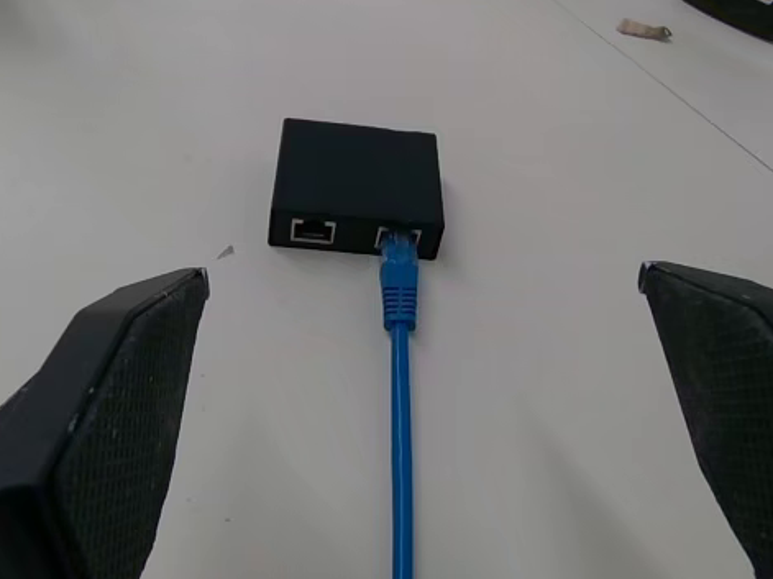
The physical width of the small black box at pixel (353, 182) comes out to 5.4 centimeters.
